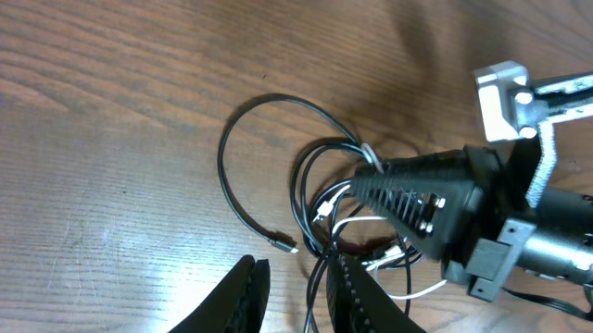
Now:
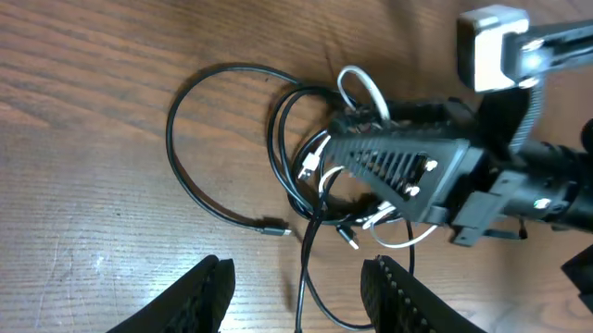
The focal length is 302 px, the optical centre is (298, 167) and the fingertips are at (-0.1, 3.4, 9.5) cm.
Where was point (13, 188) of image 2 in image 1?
[36, 162]
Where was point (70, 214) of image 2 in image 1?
[83, 189]
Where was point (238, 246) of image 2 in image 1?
[232, 229]
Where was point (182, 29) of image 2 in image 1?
[188, 28]
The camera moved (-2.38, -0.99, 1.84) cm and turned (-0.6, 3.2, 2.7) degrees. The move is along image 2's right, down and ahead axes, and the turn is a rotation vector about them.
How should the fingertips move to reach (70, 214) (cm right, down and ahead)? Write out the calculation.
Same point in image 1: (83, 189)
Lens distortion: small
Corrected for the turn = (83, 189) rotated by (0.6, -3.2, -2.7) degrees = (58, 198)
Shift in y = 198 - 214 = -16 px
Pixels from centre = 198 - 167 = 31 px
Depth = (focal length · move down - pixels from centre · move ahead) / shift = (302 · (-0.99) - 31 · 1.84) / (-16) = (-298.98 - 57.04) / (-16) = -356.02 / (-16) = 22.3 cm
Right of the camera ≈ -17.1 cm
Down from the camera ≈ 3.5 cm
From the fingertips = (right, down, depth) - fingertips = (-17.1, 3.5, 22.3) - (-0.1, 3.4, 9.5) = (-17.0, 0.1, 12.8) cm
Between the fingers? no
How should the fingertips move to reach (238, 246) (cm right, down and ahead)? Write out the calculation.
Same point in image 1: (232, 229)
Lens distortion: small
Corrected for the turn = (232, 229) rotated by (0.6, -3.2, -2.7) degrees = (217, 230)
Shift in x = 217 - 238 = -21 px
Pixels from centre = 217 - 298 = -81 px
Depth = (focal length · move right - pixels from centre · move ahead) / shift = (302 · (-2.38) - (-81) · 1.84) / (-21) = (-718.76 - (-149.04)) / (-21) = -569.72 / (-21) = 27.1 cm
Right of the camera = (x - centre x) · depth / focal length = (238 - 298) · 27.1 / 302 = -5.4 cm
Down from the camera = (y - centre y) · depth / focal length = (246 - 167) · 27.1 / 302 = 7.1 cm
From the fingertips = (right, down, depth) - fingertips = (-5.4, 7.1, 27.1) - (-0.1, 3.4, 9.5) = (-5.3, 3.7, 17.6) cm
Between the fingers? no
